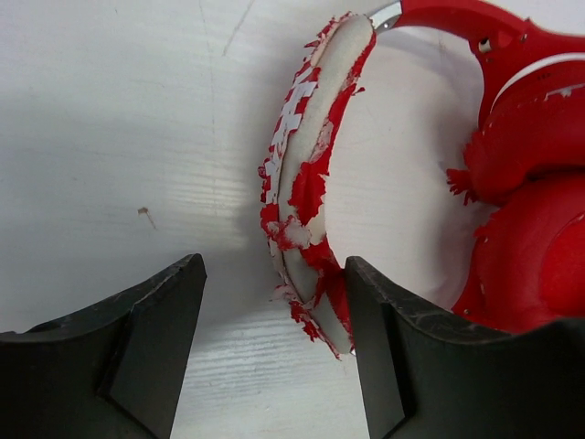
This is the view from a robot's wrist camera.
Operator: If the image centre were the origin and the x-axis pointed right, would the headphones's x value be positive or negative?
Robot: positive
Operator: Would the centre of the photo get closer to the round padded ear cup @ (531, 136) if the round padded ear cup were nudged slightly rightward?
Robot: no
